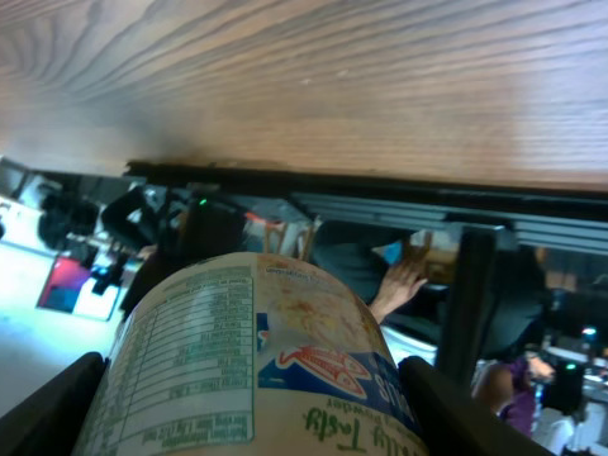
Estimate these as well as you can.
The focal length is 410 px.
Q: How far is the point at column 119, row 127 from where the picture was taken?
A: 39.6 cm, roughly.
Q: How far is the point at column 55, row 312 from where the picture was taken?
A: 341.1 cm, roughly.
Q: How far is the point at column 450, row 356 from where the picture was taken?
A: 31.1 cm, roughly.
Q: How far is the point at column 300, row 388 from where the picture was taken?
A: 7.1 cm, roughly.
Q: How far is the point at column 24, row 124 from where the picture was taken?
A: 49.3 cm, roughly.
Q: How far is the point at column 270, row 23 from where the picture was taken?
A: 19.1 cm, roughly.
